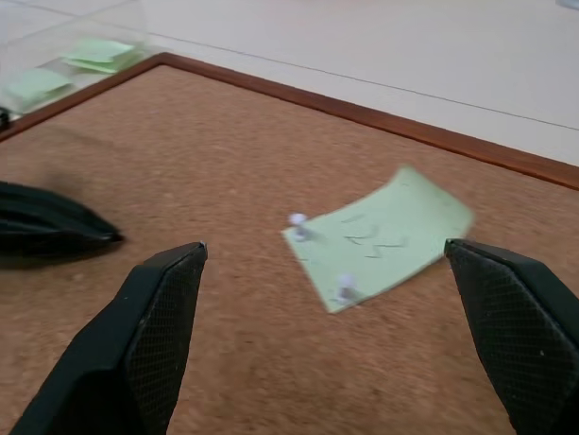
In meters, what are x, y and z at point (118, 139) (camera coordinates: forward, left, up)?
(0.249, 0.115, 0.052)

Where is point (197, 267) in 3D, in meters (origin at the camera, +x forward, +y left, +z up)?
(0.098, 0.024, -0.013)

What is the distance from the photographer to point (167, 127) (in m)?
0.256

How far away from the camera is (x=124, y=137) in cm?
25.1

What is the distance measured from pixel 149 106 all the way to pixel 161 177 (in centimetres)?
9.4

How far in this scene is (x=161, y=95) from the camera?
11.52 inches

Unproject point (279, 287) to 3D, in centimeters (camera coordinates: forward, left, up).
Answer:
(15.6, 0.4, -2.9)

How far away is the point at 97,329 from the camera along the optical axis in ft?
0.204

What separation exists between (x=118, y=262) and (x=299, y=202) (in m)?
0.092

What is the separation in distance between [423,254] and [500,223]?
4.4cm

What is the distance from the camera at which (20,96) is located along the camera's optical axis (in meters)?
0.319

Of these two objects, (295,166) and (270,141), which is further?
(270,141)

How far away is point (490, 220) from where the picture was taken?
0.175 meters

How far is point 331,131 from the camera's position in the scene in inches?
9.37

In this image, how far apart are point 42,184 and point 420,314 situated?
219mm

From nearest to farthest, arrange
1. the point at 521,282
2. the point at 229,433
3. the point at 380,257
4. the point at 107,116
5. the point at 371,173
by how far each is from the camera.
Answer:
the point at 521,282
the point at 229,433
the point at 380,257
the point at 371,173
the point at 107,116

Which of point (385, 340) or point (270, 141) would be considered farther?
point (270, 141)

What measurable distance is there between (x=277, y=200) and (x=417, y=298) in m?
0.085

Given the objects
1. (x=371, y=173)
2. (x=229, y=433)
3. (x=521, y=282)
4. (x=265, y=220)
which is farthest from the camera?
(x=371, y=173)

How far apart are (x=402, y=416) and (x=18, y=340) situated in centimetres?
14.8

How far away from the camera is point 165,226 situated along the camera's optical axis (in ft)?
0.613

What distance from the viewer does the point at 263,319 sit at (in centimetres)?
14.6

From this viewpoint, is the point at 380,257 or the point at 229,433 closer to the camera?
the point at 229,433
